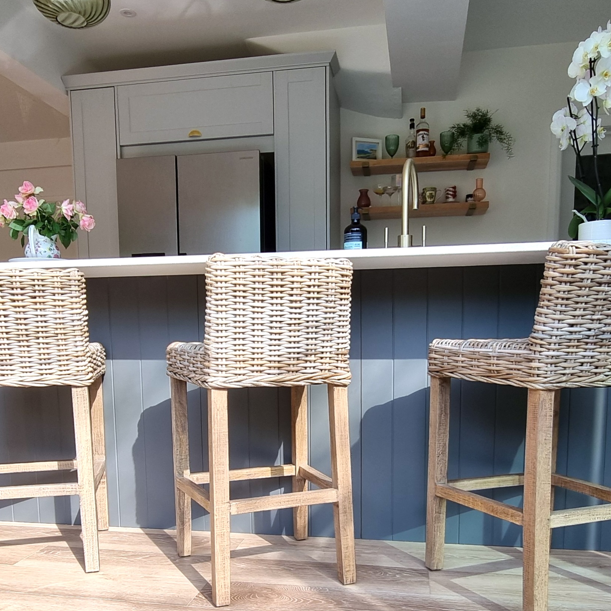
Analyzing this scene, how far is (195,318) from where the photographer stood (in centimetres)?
170

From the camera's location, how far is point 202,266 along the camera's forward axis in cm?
144

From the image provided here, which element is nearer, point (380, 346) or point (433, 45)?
point (380, 346)

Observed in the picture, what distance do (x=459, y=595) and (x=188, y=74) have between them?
10.3ft

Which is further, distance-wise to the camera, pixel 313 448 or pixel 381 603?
pixel 313 448

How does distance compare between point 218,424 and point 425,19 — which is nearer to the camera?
point 218,424

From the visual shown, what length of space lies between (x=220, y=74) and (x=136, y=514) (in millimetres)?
2617

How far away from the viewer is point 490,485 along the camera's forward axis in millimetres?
1462

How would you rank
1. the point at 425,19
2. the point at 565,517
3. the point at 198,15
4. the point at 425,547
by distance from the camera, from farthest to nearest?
the point at 198,15 → the point at 425,19 → the point at 425,547 → the point at 565,517

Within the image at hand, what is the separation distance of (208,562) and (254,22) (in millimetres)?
2950

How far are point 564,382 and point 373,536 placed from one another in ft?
2.69

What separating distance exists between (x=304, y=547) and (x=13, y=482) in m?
1.07

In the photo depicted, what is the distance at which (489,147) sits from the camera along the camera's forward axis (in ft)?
11.7

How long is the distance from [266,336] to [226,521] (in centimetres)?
46

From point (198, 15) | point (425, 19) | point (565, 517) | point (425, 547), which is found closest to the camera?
point (565, 517)

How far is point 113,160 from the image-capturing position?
3.39m

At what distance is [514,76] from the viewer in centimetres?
356

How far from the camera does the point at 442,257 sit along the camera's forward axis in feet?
4.31

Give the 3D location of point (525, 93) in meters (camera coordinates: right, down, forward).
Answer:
(1.50, -1.45, 3.54)

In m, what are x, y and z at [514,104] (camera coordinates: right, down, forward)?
(1.44, -1.38, 3.55)

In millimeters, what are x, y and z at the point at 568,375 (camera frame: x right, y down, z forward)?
(590, 157, 1166)

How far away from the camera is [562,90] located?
11.4 feet

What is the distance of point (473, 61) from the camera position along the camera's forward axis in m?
3.59
